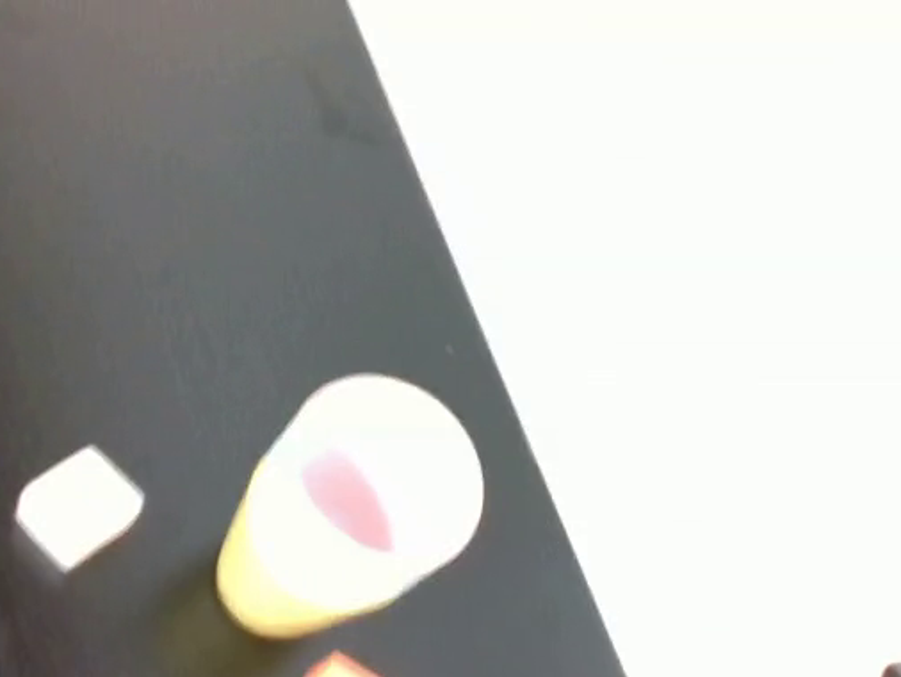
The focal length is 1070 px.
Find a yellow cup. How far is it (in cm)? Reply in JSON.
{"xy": [362, 499], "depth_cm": 46.1}
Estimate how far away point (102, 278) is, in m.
0.547
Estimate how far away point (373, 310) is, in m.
0.629
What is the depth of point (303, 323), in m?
0.600
